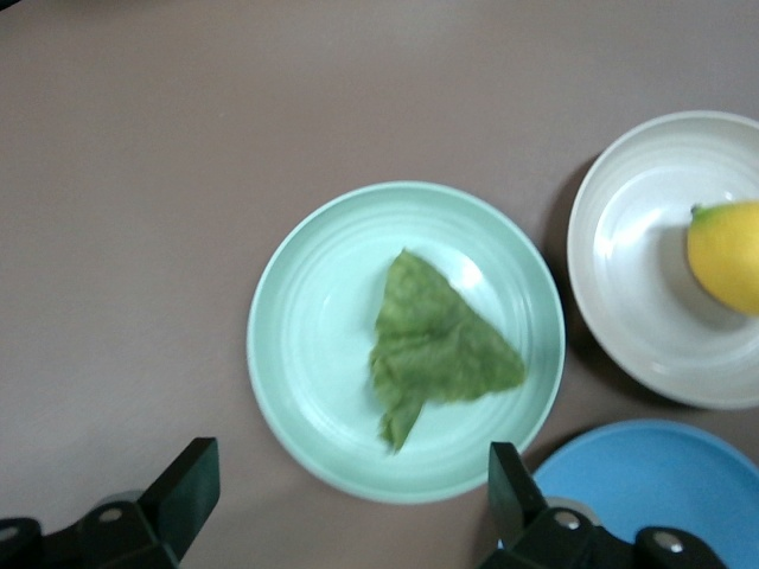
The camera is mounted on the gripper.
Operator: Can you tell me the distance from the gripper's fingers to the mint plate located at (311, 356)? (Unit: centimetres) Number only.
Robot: 14.1
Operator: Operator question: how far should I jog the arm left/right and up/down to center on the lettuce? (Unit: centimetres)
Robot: right: 4.6; up: 1.6
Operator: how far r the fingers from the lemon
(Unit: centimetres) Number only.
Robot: 26.3
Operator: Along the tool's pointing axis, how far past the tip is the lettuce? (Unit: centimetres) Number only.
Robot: 12.9
